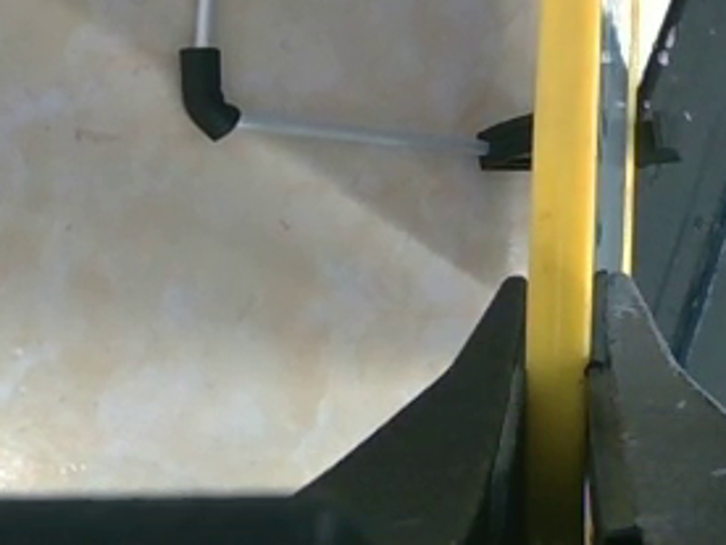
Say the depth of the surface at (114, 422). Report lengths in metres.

0.310 m

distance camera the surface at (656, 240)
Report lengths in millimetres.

416 mm

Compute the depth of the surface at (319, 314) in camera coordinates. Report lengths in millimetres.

343 mm

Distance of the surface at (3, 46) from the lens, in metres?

0.292 m

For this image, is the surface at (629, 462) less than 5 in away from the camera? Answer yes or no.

yes

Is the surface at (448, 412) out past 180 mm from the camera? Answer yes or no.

no

